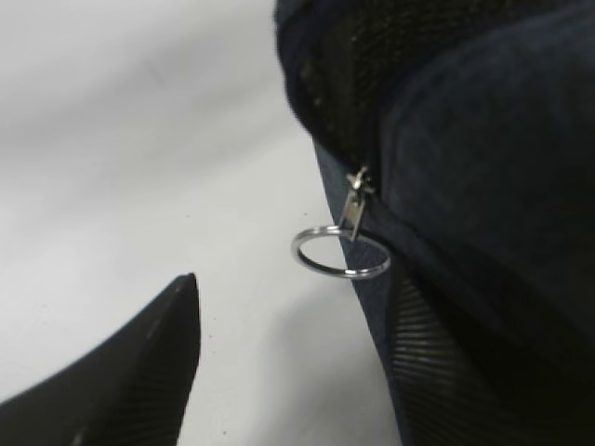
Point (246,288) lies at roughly twenty-one centimetres from the camera.
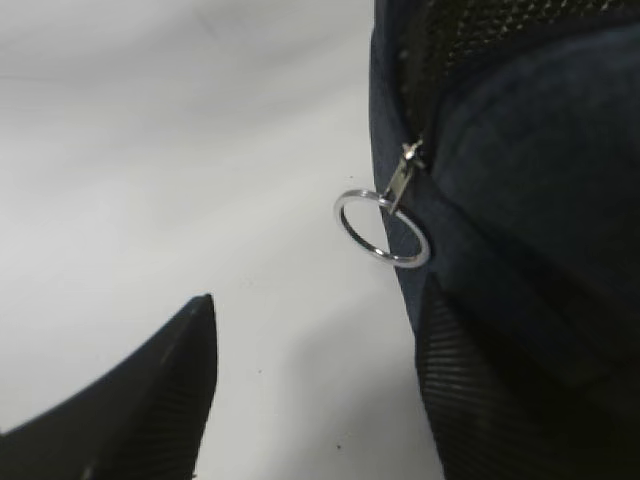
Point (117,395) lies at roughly eight centimetres from the camera.
